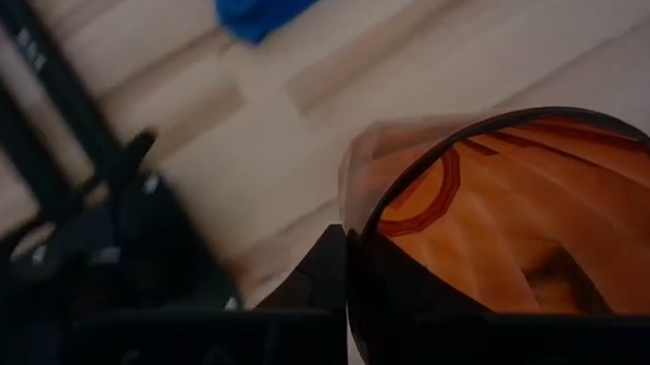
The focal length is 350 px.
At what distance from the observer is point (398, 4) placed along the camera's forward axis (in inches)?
10.33

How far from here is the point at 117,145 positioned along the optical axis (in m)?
0.274

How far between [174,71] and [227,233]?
134 mm

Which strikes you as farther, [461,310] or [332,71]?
[332,71]

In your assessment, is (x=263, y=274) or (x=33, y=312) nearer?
(x=33, y=312)

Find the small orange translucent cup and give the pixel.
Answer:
(534, 236)

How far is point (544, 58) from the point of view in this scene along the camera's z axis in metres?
0.262

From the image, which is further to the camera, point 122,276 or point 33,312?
point 122,276

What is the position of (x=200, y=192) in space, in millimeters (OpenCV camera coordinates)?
(-100, 8, 281)

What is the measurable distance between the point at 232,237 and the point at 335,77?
0.150 metres

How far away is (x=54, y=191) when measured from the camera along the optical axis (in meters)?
0.271

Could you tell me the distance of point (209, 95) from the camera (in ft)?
0.900

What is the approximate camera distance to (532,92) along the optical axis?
26.4cm

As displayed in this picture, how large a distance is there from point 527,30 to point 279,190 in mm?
221

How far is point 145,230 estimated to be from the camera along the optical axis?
26.7 cm

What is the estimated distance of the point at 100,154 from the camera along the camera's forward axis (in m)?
0.271

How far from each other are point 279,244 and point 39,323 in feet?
0.548

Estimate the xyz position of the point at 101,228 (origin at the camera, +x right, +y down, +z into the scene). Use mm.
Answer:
(-174, 36, 269)
